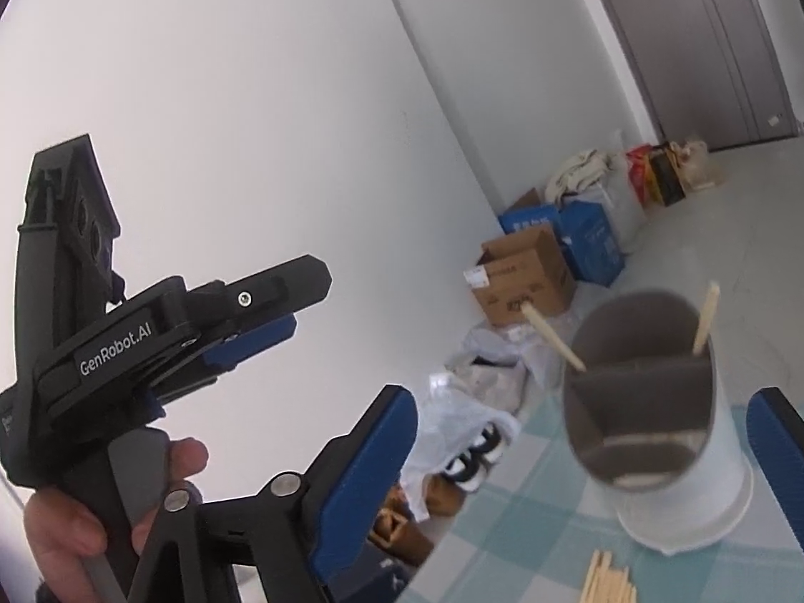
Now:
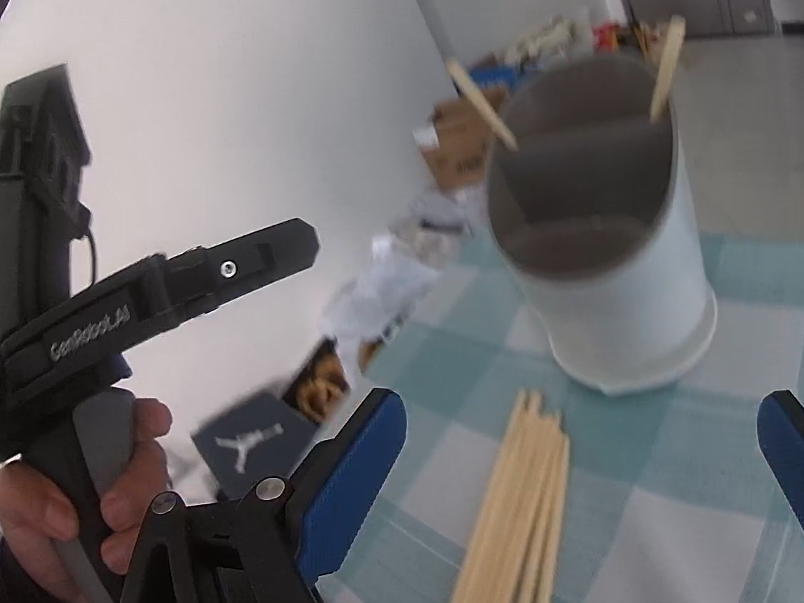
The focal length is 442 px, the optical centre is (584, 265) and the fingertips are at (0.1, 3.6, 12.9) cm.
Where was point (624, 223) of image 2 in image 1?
[678, 438]
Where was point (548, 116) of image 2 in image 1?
[610, 347]
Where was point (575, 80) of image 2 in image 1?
[630, 311]
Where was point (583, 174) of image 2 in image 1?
[642, 396]
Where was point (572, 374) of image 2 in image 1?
[637, 539]
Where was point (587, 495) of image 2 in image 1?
out of view
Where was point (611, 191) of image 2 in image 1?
[665, 412]
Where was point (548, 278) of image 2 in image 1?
[619, 484]
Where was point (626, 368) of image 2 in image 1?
[681, 534]
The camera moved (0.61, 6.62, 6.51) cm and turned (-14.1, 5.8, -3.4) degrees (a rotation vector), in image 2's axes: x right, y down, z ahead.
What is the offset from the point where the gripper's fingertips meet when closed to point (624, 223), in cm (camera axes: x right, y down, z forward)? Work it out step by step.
Match in image 1: (678, 438)
Lens distortion: too large to triangulate
Estimated depth ≈ 20.7 cm
Right of the camera = (x - centre x) * depth / focal length = (624 - 584) * 20.7 / 442 = 1.9 cm
Down from the camera = (y - centre y) * depth / focal length = (223 - 265) * 20.7 / 442 = -2.0 cm
Offset = (right, down, depth) - fingertips = (1.9, -2.0, 20.7) - (0.1, 3.6, 12.9) = (1.8, -5.6, 7.8) cm
Would the fingertips close on that exact spot? no
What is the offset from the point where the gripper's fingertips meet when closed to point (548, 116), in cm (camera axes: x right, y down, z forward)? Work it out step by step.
Match in image 1: (610, 347)
Lens distortion: small
Corrected for the turn = (610, 347) rotated by (14.1, -5.8, 3.4) degrees = (563, 237)
Parallax in y = 237 - 116 = 121 px
Pixels from centre = 237 - 265 = -28 px
Depth = (focal length * move down - pixels from centre * move ahead) / parallax = (442 * 6.62 - (-28) * 6.51) / 121 = (2926.04 - (-182.28)) / 121 = 3108.32 / 121 = 25.7 cm
Right of the camera ≈ -2.2 cm
Down from the camera ≈ -9.1 cm
Offset = (right, down, depth) - fingertips = (-2.2, -9.1, 25.7) - (0.1, 3.6, 12.9) = (-2.3, -12.7, 12.8) cm
Would the fingertips close on that exact spot? no
